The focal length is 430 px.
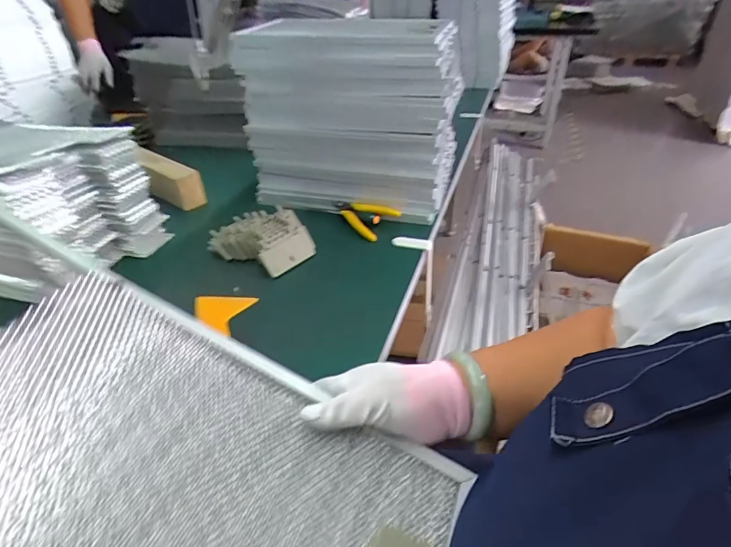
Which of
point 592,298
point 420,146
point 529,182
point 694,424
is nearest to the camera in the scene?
point 694,424

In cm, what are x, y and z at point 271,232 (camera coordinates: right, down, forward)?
(-14.4, -6.4, 65.8)

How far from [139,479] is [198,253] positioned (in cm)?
50.9

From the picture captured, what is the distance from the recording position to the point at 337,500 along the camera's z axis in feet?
0.974

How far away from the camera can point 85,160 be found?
61.0 centimetres

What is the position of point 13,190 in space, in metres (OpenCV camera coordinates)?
(-0.410, -0.097, 0.499)

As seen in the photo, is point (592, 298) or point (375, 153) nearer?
point (375, 153)

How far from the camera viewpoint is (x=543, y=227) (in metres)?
1.077

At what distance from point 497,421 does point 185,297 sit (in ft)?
1.868

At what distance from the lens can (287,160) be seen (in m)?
0.766

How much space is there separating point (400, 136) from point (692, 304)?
531 mm

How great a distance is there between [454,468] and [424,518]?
44 millimetres

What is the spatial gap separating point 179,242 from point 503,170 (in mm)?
951

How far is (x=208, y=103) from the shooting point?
1091 mm

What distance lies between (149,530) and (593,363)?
29.2cm

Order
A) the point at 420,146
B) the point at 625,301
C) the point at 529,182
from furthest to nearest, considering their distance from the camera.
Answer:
the point at 529,182 → the point at 420,146 → the point at 625,301

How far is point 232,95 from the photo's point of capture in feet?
3.289

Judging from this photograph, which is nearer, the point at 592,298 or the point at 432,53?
the point at 432,53

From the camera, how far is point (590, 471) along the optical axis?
0.204 m

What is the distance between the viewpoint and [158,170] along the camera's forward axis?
81.0cm

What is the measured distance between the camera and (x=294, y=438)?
31.8 cm

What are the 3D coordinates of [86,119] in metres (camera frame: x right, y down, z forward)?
(-0.665, -0.367, 1.022)
